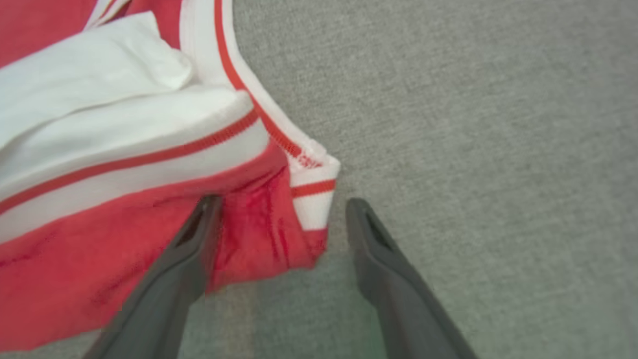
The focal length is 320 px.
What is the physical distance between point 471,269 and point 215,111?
0.084 m

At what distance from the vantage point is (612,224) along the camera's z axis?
9.9 centimetres

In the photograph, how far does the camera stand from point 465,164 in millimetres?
104

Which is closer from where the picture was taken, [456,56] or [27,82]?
[27,82]

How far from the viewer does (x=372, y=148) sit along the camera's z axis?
4.18 inches

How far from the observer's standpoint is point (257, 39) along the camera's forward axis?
0.401 ft

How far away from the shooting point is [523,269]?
0.312 ft

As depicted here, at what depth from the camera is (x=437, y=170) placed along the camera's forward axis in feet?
0.341

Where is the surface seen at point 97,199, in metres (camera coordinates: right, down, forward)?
(-0.065, 0.006, 0.087)

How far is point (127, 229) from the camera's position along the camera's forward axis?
0.092 m

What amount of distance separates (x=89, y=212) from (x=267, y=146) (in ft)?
0.190

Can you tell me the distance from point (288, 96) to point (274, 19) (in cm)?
3.6

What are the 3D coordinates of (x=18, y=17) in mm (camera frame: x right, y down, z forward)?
(-136, -75, 128)

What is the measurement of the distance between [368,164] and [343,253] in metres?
0.030

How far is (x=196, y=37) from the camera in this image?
0.120 m

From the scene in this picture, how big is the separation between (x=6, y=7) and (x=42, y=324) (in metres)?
0.146

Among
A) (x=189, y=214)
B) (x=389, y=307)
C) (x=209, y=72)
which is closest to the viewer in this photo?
(x=389, y=307)

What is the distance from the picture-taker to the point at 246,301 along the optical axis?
92 millimetres

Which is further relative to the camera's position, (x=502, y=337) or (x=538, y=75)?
(x=538, y=75)

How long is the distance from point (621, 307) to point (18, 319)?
7.01 inches

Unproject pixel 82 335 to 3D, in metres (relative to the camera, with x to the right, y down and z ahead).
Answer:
(-0.075, 0.049, 0.090)

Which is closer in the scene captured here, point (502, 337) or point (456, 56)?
point (502, 337)

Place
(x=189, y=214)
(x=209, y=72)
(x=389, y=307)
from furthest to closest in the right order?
(x=209, y=72) → (x=189, y=214) → (x=389, y=307)
